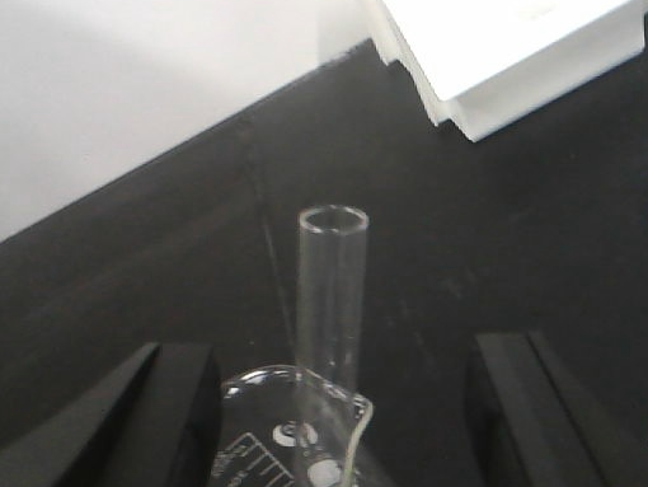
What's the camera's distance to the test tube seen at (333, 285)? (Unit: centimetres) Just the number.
16.5
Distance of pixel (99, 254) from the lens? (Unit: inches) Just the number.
22.6
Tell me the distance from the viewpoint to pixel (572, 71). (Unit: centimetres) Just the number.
40.4
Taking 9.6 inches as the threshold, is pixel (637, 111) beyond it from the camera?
Yes.
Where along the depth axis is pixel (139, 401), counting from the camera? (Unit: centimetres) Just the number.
9.5
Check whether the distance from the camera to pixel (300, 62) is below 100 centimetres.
Yes.
